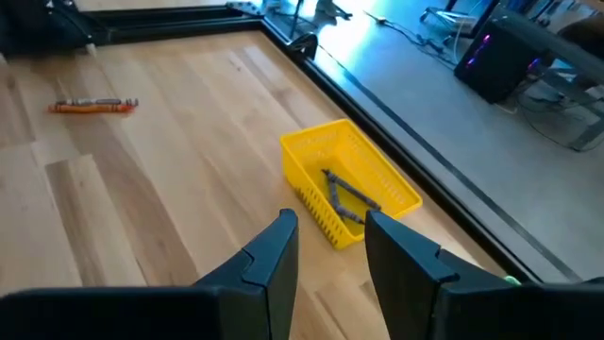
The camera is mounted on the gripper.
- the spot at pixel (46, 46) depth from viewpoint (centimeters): 42.8
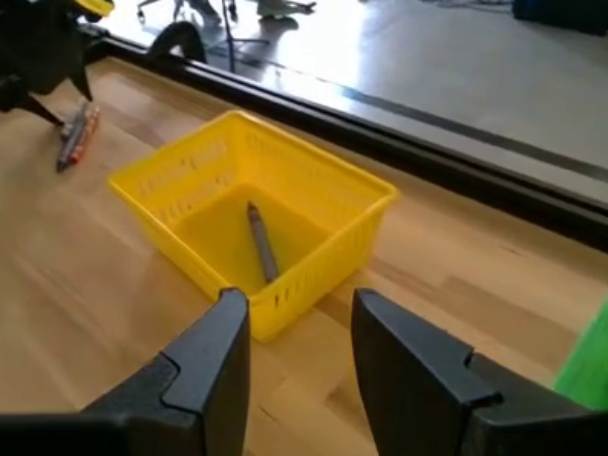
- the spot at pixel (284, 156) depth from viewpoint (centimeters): 33.9
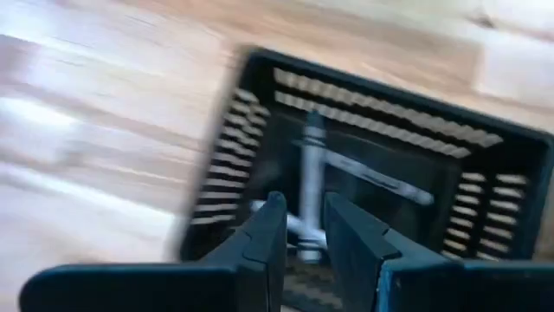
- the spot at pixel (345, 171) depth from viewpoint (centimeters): 17.7
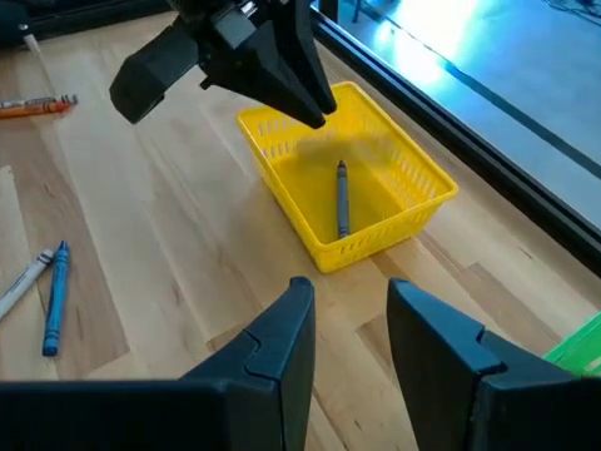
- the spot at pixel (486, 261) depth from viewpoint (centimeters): 31.1
